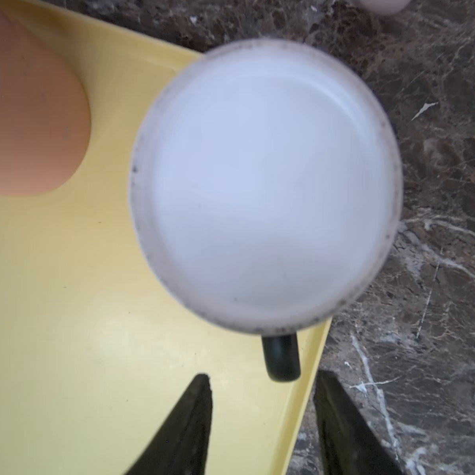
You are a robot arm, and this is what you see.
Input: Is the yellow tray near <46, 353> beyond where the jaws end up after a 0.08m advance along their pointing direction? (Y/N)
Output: N
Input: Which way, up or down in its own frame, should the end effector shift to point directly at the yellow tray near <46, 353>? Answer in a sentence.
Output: You'd move down.
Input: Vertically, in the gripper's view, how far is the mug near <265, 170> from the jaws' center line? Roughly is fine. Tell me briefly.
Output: Estimate: 0.07m up.
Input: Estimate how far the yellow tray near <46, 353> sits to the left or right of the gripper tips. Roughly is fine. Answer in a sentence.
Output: My estimate is 0.14m left.
